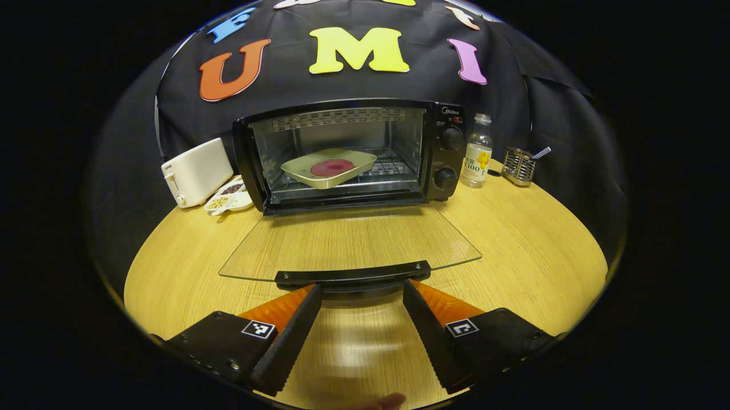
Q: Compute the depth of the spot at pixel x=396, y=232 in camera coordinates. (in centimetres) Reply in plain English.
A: The spot at pixel x=396, y=232 lies at roughly 25.8 centimeters from the camera.
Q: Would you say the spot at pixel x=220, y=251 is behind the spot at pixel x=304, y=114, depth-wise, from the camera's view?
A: yes
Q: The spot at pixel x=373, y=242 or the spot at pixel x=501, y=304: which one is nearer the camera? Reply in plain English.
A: Measured from the camera, the closer of the spot at pixel x=373, y=242 and the spot at pixel x=501, y=304 is the spot at pixel x=501, y=304.
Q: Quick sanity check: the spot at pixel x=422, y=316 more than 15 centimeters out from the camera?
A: no
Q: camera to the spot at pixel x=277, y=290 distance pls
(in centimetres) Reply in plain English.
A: Seen from the camera, the spot at pixel x=277, y=290 lies at a depth of 17.8 centimeters.
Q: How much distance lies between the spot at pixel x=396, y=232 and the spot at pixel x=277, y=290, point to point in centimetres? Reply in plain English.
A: The distance of the spot at pixel x=396, y=232 from the spot at pixel x=277, y=290 is about 18.4 centimeters.
